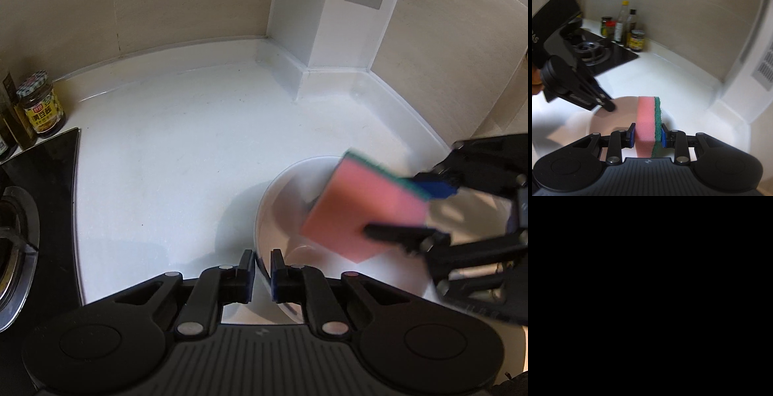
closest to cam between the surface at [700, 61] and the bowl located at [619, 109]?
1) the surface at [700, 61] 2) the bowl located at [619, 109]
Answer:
2
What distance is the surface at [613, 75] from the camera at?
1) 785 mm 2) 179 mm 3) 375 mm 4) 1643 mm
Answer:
3
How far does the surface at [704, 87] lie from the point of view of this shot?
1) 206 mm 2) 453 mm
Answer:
2
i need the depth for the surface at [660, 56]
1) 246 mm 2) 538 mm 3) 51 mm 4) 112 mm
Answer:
2
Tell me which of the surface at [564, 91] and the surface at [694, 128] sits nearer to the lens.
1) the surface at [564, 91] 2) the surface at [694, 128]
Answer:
1
